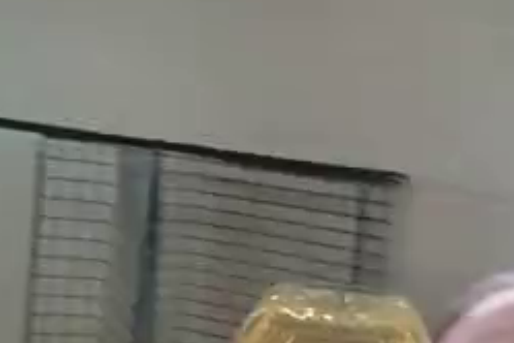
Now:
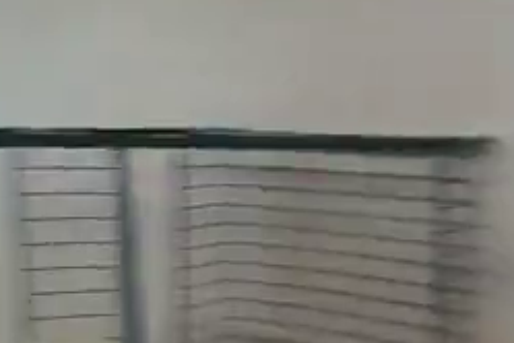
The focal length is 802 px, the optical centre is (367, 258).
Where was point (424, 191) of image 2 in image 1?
[350, 209]
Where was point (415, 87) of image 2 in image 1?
[350, 129]
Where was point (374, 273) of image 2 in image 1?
[303, 269]
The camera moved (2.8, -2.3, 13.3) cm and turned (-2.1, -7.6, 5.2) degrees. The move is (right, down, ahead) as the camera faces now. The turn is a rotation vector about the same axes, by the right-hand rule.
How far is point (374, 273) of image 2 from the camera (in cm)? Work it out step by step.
Same point in image 1: (303, 269)
Lens distortion: small
Without the rotation = (303, 269) rotated by (2.1, 7.6, -5.2) degrees = (409, 241)
Shift in x = 409 - 374 = 35 px
Pixels from centre = 409 - 367 = 42 px
Depth = (focal length × move right - pixels from centre × move ahead) / shift = (802 × 2.8 - 42 × 13.3) / 35 = (2245.6 - 558.6) / 35 = 1687 / 35 = 48.2 cm
